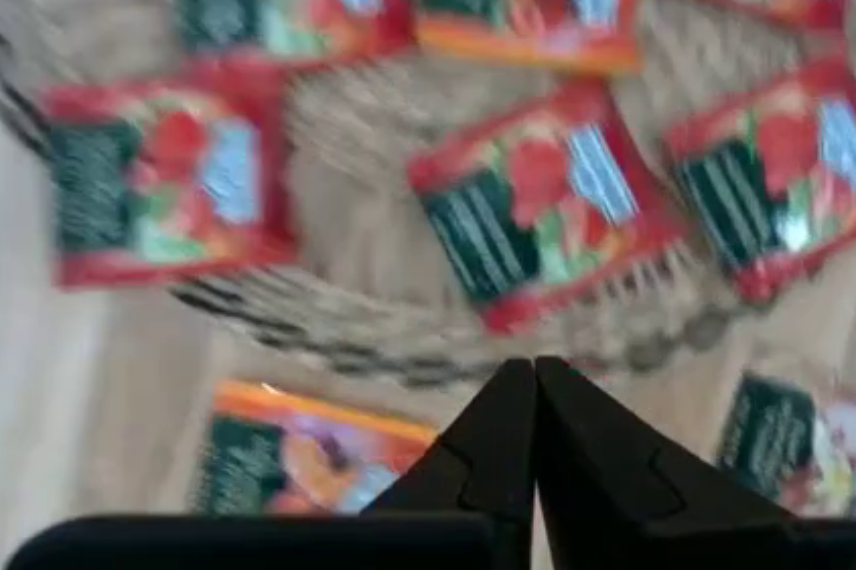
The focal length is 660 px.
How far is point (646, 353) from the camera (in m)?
0.231
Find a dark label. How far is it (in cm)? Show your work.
Position in the image: (96, 149)
Edges: (94, 125), (101, 251)
Apparent size = √((101 − 94)² + (251 − 125)²) = 126 px
Actual size ≈ 4.1 cm
Distance = focal length × actual size / apparent size = 660 × 4.1 / 126 = 21.5 cm
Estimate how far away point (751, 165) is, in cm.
23.0
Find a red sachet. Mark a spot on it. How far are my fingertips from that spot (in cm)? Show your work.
Where the fingertips would meet: at (536, 393), depth ≈ 11.0 cm
Red sachet: at (790, 179), depth ≈ 23.0 cm
Forward = object depth − fingertip depth = 23.0 − 11.0 = 12.0 cm
Right of the fingertips ≈ 10.1 cm
Down from the fingertips ≈ -5.4 cm
Distance = √(forward² + right² + down²) = √(12.0² + 10.1² + (-5.4)²) = 16.6 cm
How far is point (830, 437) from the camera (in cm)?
24.1
